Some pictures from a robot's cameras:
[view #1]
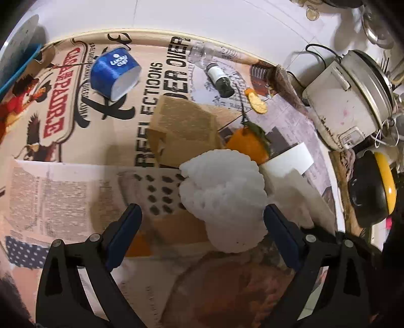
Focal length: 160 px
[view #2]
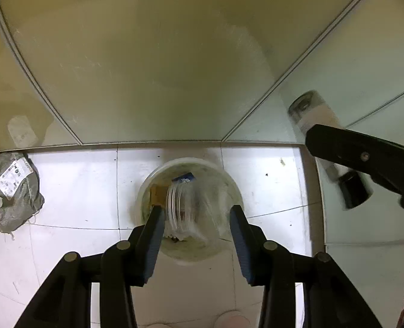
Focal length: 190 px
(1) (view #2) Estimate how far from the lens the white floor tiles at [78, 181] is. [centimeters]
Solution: 38.8 centimetres
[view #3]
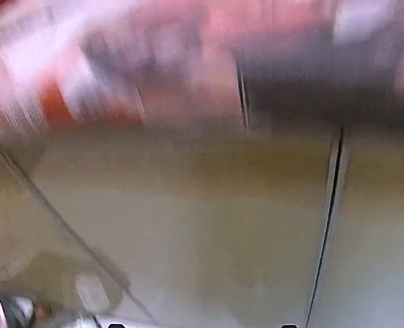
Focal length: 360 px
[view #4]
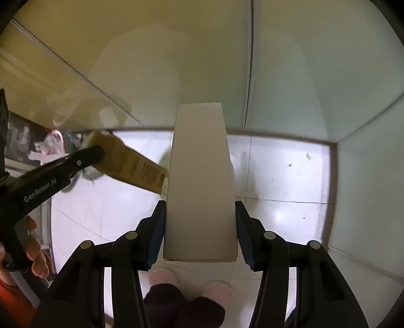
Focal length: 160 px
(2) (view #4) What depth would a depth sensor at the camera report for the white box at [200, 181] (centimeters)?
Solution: 11.6 centimetres
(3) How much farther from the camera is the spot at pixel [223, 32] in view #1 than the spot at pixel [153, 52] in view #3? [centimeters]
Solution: 4.4 centimetres
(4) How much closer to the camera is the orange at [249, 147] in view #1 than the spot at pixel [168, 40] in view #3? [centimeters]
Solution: 4.1 centimetres
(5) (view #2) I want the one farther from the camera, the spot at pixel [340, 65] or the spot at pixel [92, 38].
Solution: The spot at pixel [340, 65]
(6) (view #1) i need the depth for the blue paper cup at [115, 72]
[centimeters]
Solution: 13.6 centimetres
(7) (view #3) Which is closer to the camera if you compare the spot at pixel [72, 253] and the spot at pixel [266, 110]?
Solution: The spot at pixel [266, 110]
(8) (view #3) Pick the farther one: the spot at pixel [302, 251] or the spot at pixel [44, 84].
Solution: The spot at pixel [302, 251]
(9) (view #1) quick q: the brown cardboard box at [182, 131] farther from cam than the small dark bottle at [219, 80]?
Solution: No
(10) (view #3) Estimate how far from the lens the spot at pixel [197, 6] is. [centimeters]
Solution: 24.9 centimetres
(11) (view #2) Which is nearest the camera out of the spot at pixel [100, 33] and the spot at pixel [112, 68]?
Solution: The spot at pixel [100, 33]
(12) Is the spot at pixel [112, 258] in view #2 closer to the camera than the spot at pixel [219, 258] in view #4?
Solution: Yes
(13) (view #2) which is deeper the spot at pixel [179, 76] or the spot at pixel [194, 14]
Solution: The spot at pixel [179, 76]
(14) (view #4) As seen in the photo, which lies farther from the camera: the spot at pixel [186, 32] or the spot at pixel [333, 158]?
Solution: The spot at pixel [333, 158]
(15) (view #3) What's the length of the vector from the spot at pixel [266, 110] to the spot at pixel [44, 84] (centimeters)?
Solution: 14.8 centimetres
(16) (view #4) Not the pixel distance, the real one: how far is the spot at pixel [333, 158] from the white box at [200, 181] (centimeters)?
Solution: 57.3 centimetres
